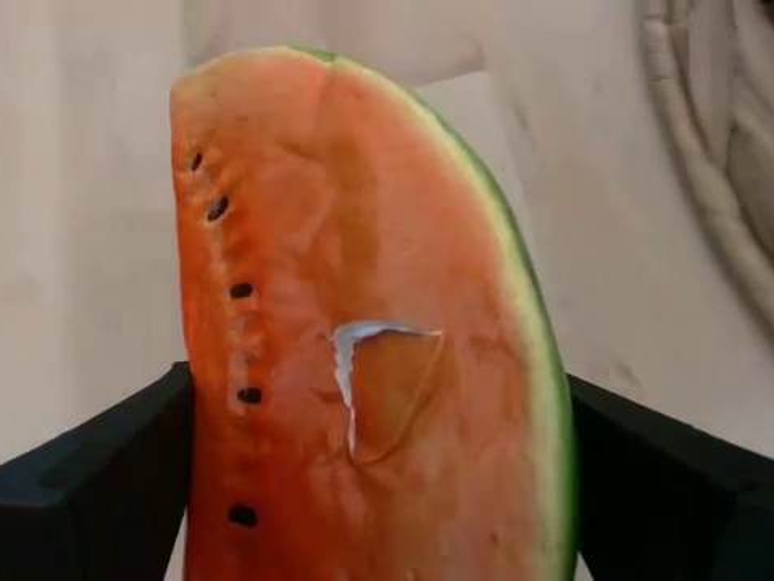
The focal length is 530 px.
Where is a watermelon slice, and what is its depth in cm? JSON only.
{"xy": [384, 467], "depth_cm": 7.4}
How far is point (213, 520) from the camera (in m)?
0.084
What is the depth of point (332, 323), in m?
0.080
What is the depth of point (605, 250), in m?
0.140
